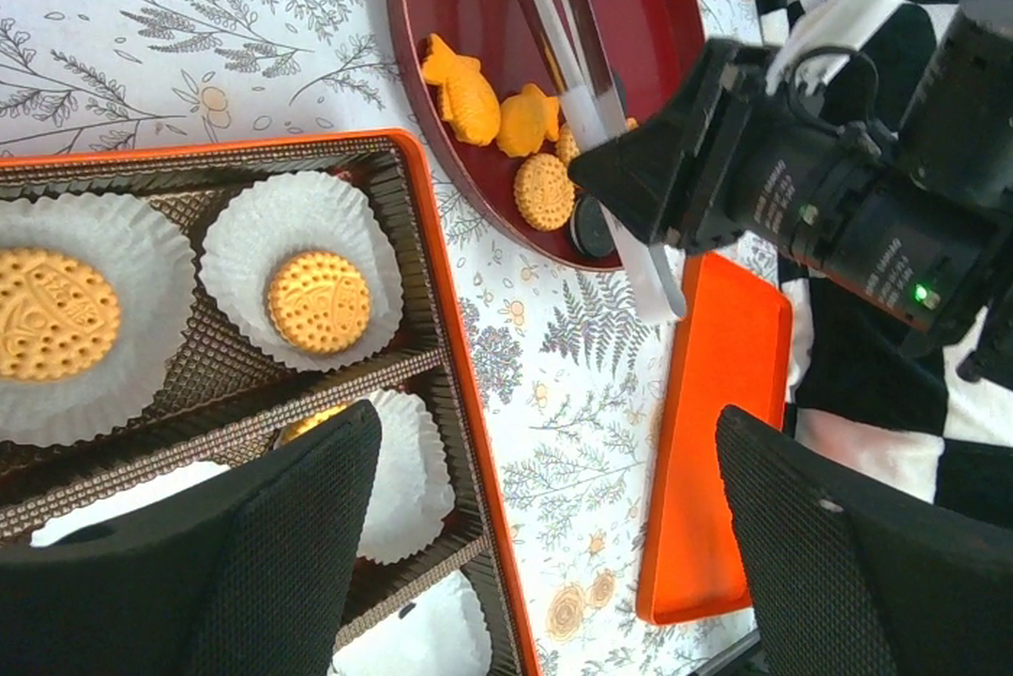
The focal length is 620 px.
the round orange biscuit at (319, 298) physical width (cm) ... 4.7
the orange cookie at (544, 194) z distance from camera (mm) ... 399
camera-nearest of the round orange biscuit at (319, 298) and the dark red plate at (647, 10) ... round orange biscuit
